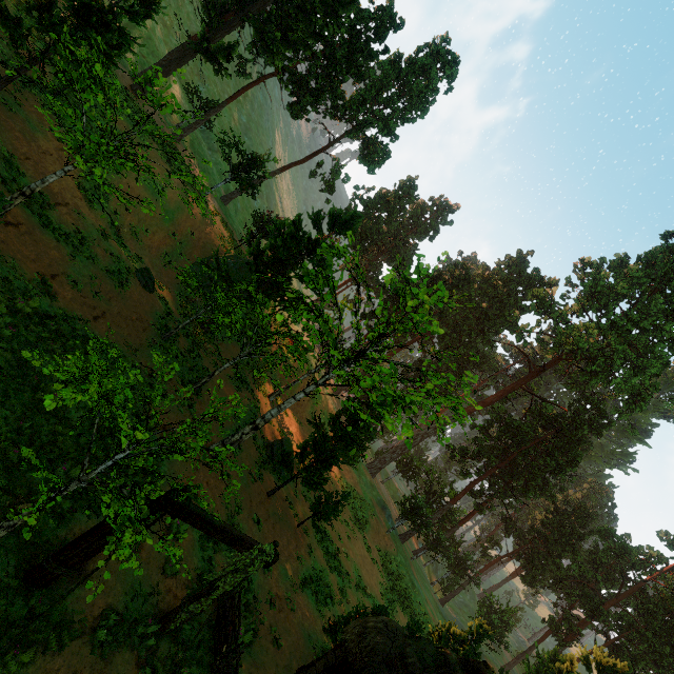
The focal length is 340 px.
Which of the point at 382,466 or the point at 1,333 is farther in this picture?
the point at 382,466

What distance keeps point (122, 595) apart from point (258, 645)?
6.32 meters

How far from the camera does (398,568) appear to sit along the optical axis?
3319cm

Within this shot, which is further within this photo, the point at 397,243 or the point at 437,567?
the point at 437,567

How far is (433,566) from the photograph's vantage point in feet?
185

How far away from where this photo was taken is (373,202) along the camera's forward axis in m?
44.1

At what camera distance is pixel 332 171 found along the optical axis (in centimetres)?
3938

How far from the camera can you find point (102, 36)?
45.9 feet

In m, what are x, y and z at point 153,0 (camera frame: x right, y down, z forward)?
(-7.94, -14.53, 14.55)

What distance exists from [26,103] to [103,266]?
9.14 meters

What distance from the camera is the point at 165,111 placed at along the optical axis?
467 inches

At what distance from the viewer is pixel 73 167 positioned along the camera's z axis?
11.5 metres

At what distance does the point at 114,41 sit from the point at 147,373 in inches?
559

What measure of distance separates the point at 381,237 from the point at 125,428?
46.8 m

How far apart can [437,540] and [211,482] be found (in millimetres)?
37590

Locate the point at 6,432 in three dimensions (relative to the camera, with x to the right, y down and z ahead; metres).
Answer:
(-7.60, 2.19, 7.76)

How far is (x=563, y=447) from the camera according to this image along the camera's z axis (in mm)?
39750

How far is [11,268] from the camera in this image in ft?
36.4

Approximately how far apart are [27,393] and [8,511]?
10.9ft

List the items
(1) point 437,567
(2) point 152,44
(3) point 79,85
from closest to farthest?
(3) point 79,85 → (2) point 152,44 → (1) point 437,567

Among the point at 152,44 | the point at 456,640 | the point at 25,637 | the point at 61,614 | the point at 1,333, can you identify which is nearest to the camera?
the point at 25,637

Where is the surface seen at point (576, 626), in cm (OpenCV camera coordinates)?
(2930, 3536, 4122)

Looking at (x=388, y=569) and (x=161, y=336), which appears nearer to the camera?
(x=161, y=336)
